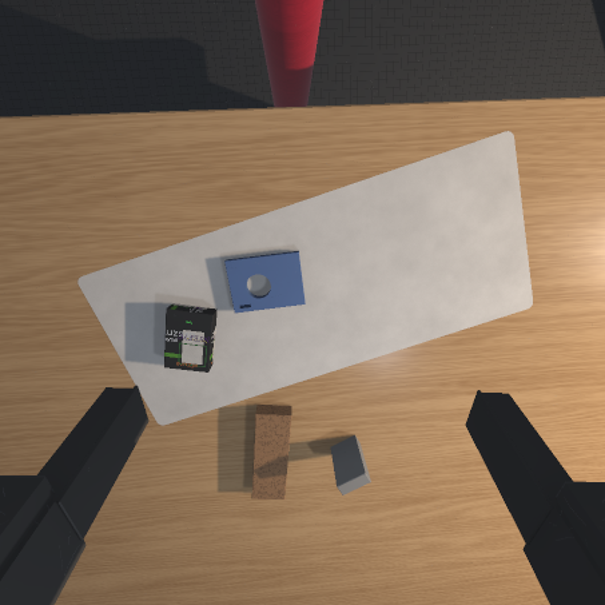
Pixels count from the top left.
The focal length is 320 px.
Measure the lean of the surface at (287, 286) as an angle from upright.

90 degrees

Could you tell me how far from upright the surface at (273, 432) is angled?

90 degrees

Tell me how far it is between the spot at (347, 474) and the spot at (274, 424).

11.7 centimetres

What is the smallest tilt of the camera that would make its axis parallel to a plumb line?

17 degrees

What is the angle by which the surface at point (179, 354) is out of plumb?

90 degrees

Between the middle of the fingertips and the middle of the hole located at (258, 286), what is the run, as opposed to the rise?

6.3 centimetres

